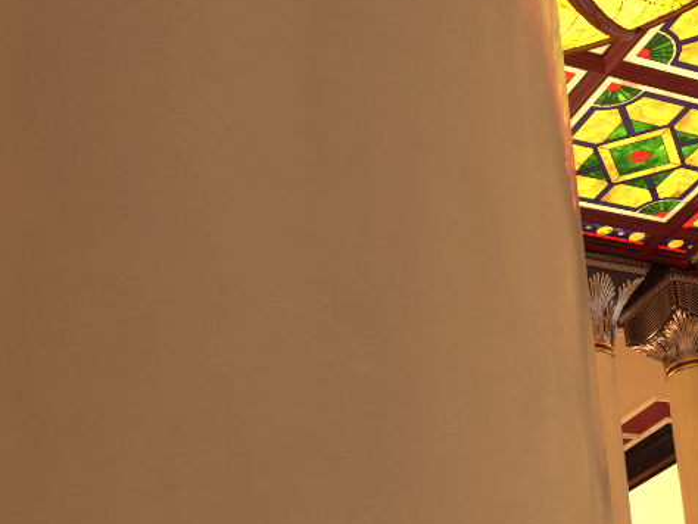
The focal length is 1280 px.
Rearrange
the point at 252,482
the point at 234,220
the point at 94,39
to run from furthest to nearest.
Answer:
the point at 94,39 > the point at 234,220 > the point at 252,482

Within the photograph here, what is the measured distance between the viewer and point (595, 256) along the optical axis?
26.2 feet

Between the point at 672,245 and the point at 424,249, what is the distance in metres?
8.28

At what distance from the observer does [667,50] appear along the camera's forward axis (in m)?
6.84

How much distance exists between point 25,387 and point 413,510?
0.49 ft

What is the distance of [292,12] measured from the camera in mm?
554

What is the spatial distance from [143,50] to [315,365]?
15 cm

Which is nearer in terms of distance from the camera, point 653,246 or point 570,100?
point 570,100

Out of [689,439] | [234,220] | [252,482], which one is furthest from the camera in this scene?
[689,439]

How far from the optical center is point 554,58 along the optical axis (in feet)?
2.21

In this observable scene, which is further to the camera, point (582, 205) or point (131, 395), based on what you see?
point (582, 205)

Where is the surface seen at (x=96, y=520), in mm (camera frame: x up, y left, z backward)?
(-89, 88, -451)

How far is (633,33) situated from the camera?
6.46 m

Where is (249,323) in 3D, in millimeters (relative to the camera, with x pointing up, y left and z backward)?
(-22, 36, -483)

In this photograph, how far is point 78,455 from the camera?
0.46 metres

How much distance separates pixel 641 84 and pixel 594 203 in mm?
1201

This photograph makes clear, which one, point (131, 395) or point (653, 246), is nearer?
point (131, 395)

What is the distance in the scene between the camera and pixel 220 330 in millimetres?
482

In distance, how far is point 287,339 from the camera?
0.48 meters

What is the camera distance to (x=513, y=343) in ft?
1.74

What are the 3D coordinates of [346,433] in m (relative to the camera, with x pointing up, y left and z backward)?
(-0.06, 0.00, -0.47)

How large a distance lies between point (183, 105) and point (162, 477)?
150 mm

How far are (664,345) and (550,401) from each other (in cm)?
803
